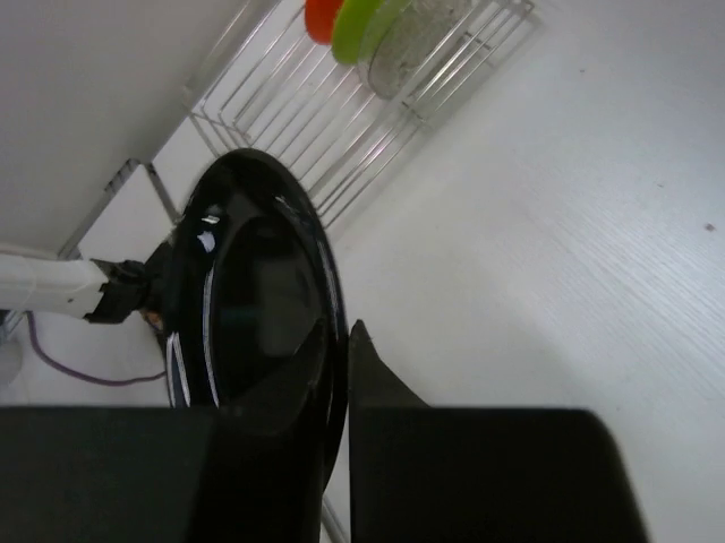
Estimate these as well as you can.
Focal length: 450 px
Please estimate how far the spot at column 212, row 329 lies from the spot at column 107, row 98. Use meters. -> 0.717 meters
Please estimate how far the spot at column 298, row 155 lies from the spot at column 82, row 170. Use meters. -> 0.465 meters
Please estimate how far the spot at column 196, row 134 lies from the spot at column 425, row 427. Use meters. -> 0.846 meters
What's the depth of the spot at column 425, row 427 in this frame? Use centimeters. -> 3.3 centimeters
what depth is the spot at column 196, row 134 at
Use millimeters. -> 778 millimeters
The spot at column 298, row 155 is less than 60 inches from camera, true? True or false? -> true
